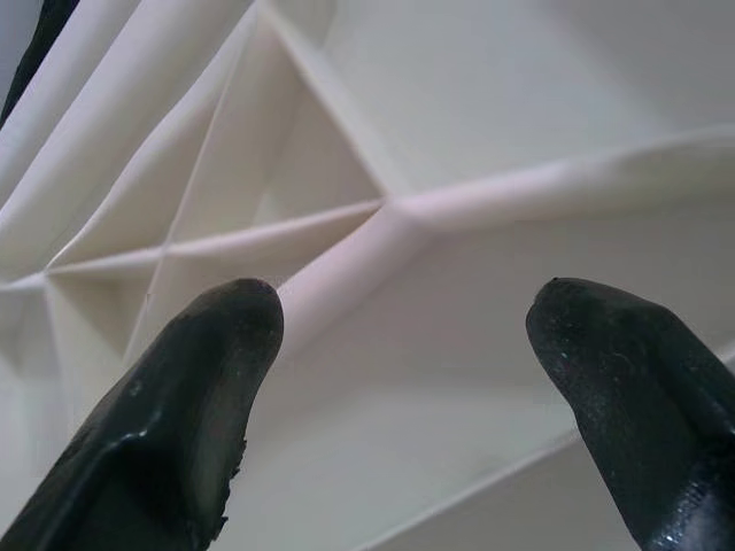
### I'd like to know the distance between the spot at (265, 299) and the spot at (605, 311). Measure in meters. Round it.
0.06

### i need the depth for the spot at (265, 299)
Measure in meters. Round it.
0.09

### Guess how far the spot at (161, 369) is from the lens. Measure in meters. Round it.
0.06

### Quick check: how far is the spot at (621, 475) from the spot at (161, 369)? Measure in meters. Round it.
0.07

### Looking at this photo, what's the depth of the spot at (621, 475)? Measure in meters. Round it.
0.07

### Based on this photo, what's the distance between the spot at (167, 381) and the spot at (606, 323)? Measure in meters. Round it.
0.07

